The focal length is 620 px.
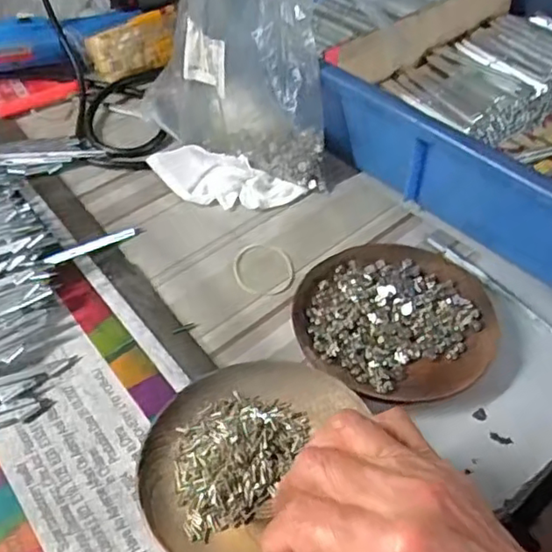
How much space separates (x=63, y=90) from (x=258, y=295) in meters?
0.296

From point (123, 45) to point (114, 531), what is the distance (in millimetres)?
418

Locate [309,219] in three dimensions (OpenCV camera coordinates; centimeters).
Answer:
(2.4, -4.1, 44.3)

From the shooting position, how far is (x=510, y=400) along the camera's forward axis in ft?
1.121

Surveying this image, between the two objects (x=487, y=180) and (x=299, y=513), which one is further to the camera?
(x=487, y=180)

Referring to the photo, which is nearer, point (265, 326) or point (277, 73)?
point (265, 326)

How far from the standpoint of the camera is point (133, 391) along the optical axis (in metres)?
0.340

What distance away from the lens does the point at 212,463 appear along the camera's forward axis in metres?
0.291

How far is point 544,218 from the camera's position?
0.357m

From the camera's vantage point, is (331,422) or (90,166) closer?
(331,422)

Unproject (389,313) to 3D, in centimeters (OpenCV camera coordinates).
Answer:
(6.7, 2.2, 36.5)

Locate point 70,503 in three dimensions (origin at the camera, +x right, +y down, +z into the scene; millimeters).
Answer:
(-99, 109, 296)

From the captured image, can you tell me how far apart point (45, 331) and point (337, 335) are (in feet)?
0.569

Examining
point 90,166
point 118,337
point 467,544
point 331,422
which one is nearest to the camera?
point 467,544

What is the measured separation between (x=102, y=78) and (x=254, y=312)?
302 millimetres

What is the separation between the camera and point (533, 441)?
1.056 ft

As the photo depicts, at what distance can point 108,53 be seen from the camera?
54.4 centimetres

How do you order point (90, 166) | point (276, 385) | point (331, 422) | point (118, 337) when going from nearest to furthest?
point (331, 422) → point (276, 385) → point (118, 337) → point (90, 166)

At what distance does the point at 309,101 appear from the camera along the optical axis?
442 mm

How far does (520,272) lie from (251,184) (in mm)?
195

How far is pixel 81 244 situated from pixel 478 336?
0.859 ft

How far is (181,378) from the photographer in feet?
1.131

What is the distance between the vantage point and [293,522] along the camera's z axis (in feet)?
0.729
